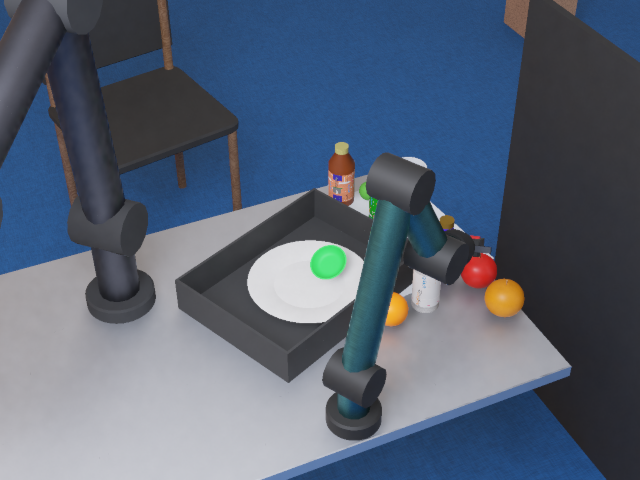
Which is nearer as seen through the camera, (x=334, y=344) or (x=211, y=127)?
(x=334, y=344)

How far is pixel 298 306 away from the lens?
2015 millimetres

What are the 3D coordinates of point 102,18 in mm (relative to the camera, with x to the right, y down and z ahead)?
(-632, -644, 2973)

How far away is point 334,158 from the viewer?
221.3 cm

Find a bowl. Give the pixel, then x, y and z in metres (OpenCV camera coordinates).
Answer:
[328, 262], at (0.017, 0.046, 2.096)

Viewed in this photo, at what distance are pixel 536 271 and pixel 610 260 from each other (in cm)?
32.9

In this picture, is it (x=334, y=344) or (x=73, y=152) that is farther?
(x=334, y=344)

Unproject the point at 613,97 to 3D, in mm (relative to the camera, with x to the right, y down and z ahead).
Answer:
(602, -292, 2098)

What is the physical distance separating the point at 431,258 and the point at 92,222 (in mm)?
636

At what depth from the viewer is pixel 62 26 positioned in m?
1.548

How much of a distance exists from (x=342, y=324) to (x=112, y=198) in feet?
1.590

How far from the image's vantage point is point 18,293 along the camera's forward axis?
2062 millimetres

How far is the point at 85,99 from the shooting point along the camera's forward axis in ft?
5.513

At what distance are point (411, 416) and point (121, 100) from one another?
1.628m

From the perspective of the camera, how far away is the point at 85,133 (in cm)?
172.3

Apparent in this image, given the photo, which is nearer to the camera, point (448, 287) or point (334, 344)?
point (334, 344)

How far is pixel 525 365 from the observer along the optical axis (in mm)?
1899

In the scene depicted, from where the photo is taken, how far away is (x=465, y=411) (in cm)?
184.0
